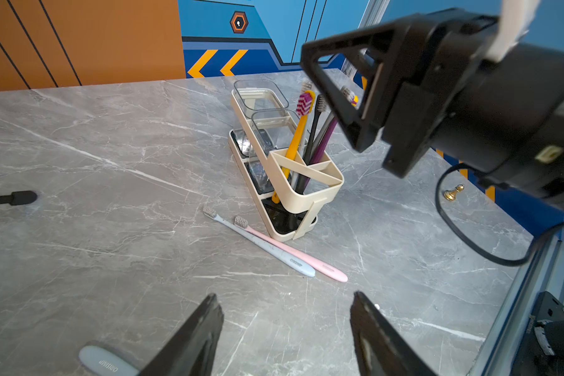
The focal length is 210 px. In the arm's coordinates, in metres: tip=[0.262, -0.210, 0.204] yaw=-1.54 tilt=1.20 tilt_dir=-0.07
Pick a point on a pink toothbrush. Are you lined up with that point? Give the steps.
Pink toothbrush: pixel (314, 262)
Where the gripper would land if lowered straight down: (242, 348)
Offset right in the image ≈ 0.088 m
Offset up in the image ≈ 0.096 m
Image right, in the arm's axes = (cos(yaw), sin(yaw)) = (cos(-1.54), sin(-1.54)) = (0.031, -1.000)
Image up, in the arm's axes = (-sin(yaw), cos(yaw)) = (1.000, 0.031)
Move = offset right × image right + offset up × image up = 0.088 × (0.031, -1.000) + 0.096 × (1.000, 0.031) = (0.099, -0.085) m
New position = tip + move = (0.262, -0.210) + (0.099, -0.085) = (0.361, -0.295) m
Length of the move = √(0.099² + (-0.085)²) = 0.130 m
Lined up (within 0.02 m)? 0.130 ≥ 0.02, so no
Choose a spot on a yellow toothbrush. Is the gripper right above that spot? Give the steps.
Yellow toothbrush: pixel (295, 136)
Where the gripper would land if lowered straight down: (242, 348)
Offset right in the image ≈ 0.023 m
Offset up in the image ≈ 0.184 m
Image right, in the arm's axes = (cos(yaw), sin(yaw)) = (cos(-1.54), sin(-1.54)) = (0.031, -1.000)
Image up, in the arm's axes = (-sin(yaw), cos(yaw)) = (1.000, 0.031)
Move = offset right × image right + offset up × image up = 0.023 × (0.031, -1.000) + 0.184 × (1.000, 0.031) = (0.185, -0.017) m
New position = tip + move = (0.262, -0.210) + (0.185, -0.017) = (0.447, -0.227) m
Length of the move = √(0.185² + (-0.017)²) = 0.186 m
Lined up (within 0.02 m)? 0.186 ≥ 0.02, so no
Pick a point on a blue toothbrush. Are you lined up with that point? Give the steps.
Blue toothbrush: pixel (263, 244)
Where the gripper would land if lowered straight down: (242, 348)
Offset right in the image ≈ 0.013 m
Offset up in the image ≈ 0.114 m
Image right, in the arm's axes = (cos(yaw), sin(yaw)) = (cos(-1.54), sin(-1.54)) = (0.031, -1.000)
Image up, in the arm's axes = (-sin(yaw), cos(yaw)) = (1.000, 0.031)
Move = offset right × image right + offset up × image up = 0.013 × (0.031, -1.000) + 0.114 × (1.000, 0.031) = (0.114, -0.009) m
New position = tip + move = (0.262, -0.210) + (0.114, -0.009) = (0.376, -0.219) m
Length of the move = √(0.114² + (-0.009)²) = 0.114 m
Lined up (within 0.02 m)? 0.114 ≥ 0.02, so no
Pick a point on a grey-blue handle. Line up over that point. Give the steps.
Grey-blue handle: pixel (103, 362)
Where the gripper would land if lowered straight down: (242, 348)
Offset right in the image ≈ -0.131 m
Offset up in the image ≈ -0.013 m
Image right, in the arm's axes = (cos(yaw), sin(yaw)) = (cos(-1.54), sin(-1.54)) = (0.031, -1.000)
Image up, in the arm's axes = (-sin(yaw), cos(yaw)) = (1.000, 0.031)
Move = offset right × image right + offset up × image up = -0.131 × (0.031, -1.000) + (-0.013) × (1.000, 0.031) = (-0.017, 0.131) m
New position = tip + move = (0.262, -0.210) + (-0.017, 0.131) = (0.245, -0.079) m
Length of the move = √((-0.017)² + 0.131²) = 0.132 m
Lined up before the move (within 0.02 m)? 0.132 ≥ 0.02, so no
